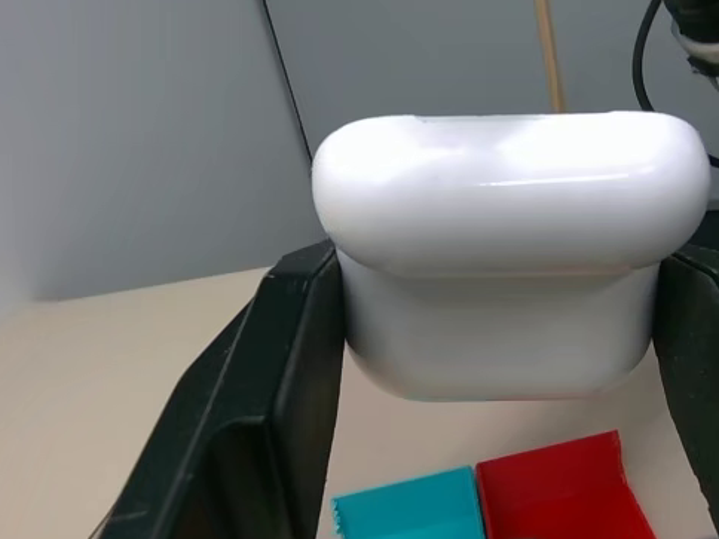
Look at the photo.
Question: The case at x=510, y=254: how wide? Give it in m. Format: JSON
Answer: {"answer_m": 0.046}

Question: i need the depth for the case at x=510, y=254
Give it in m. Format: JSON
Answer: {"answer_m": 0.074}

